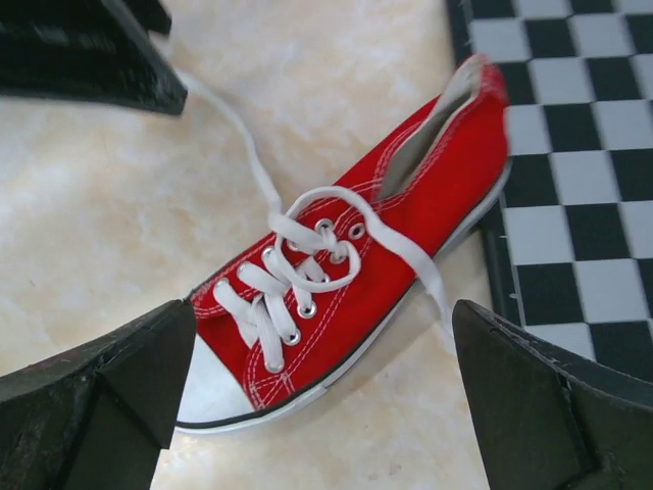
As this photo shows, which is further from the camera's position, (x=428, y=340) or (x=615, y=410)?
(x=428, y=340)

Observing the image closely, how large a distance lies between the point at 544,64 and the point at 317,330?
0.236m

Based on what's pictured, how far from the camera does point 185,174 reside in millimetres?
302

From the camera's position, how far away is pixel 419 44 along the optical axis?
0.329 meters

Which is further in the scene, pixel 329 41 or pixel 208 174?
pixel 329 41

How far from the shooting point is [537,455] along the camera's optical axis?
0.088 metres

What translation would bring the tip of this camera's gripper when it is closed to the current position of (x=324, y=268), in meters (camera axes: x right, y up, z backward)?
(0.001, 0.009, -0.077)

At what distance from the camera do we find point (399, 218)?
22.4 cm

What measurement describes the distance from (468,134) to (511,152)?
6.7cm

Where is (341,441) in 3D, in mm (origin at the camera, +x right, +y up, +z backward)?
(8, -112, -249)

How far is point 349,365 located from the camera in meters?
0.243

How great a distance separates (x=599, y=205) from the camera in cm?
26.5

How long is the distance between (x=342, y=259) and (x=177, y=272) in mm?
119

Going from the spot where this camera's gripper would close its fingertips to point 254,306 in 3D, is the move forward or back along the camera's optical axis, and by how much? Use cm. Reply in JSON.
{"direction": "forward", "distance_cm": 7.5}

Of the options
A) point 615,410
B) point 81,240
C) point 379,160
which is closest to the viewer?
point 615,410

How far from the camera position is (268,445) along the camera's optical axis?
250 millimetres

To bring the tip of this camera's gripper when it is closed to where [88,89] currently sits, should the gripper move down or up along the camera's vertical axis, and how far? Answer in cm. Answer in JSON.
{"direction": "up", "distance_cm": 8.5}

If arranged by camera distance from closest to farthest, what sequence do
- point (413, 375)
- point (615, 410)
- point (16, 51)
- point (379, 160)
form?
point (615, 410) < point (16, 51) < point (379, 160) < point (413, 375)

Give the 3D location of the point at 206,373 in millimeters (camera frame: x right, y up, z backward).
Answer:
(-61, -65, -225)

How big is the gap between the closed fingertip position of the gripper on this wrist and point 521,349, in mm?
69

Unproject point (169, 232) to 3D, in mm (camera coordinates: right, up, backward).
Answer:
(-102, 8, -290)

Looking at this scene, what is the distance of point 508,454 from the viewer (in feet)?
0.336

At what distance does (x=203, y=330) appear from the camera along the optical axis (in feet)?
0.750

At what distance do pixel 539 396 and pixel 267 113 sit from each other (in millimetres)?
272

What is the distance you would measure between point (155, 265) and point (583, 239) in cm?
26.4

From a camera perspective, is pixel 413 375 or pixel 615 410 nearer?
pixel 615 410

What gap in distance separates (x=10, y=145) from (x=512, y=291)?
1.148 ft
